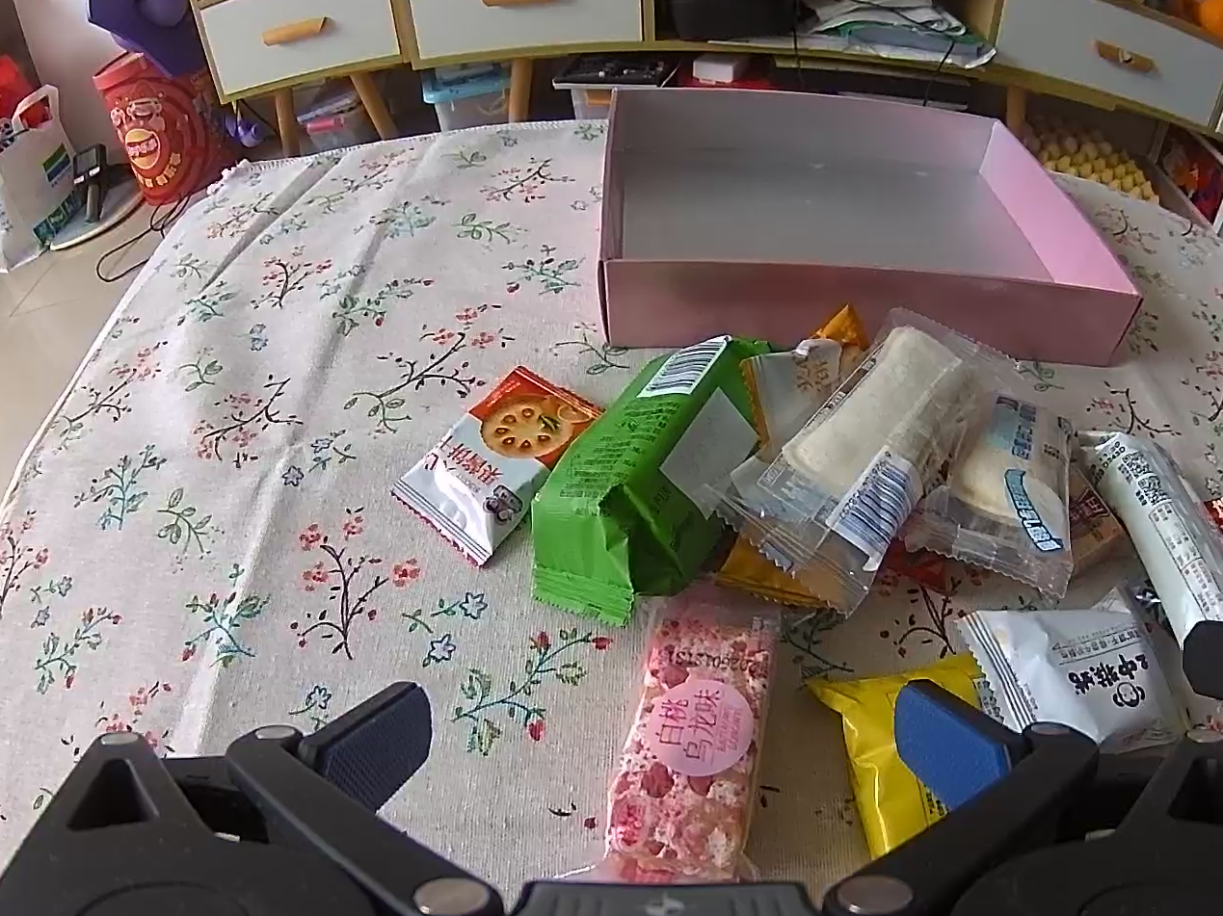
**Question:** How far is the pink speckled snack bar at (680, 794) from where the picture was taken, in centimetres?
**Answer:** 17.6 centimetres

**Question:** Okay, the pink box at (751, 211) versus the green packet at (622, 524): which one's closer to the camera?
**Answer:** the green packet

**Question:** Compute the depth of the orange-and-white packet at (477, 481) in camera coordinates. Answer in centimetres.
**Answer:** 24.9 centimetres

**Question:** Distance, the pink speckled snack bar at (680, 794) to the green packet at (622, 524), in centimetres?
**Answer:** 7.4 centimetres

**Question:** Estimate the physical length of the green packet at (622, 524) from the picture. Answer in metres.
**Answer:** 0.103 metres

